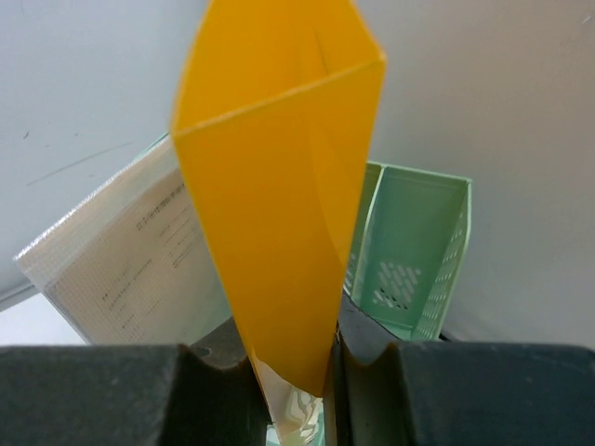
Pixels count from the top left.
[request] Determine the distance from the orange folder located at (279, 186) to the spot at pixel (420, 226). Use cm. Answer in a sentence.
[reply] The 3D distance between the orange folder located at (279, 186) and the spot at pixel (420, 226) comes to 35.2 cm.
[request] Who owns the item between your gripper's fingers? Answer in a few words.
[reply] Can't tell from the photo
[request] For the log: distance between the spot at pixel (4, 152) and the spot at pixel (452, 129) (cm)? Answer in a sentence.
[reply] The distance separating the spot at pixel (4, 152) and the spot at pixel (452, 129) is roughly 60.4 cm.
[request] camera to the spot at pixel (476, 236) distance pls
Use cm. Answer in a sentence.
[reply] The spot at pixel (476, 236) has a depth from the camera of 43.8 cm.
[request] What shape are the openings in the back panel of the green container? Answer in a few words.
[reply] Small slanted slots
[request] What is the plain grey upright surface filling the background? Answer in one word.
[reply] Wall
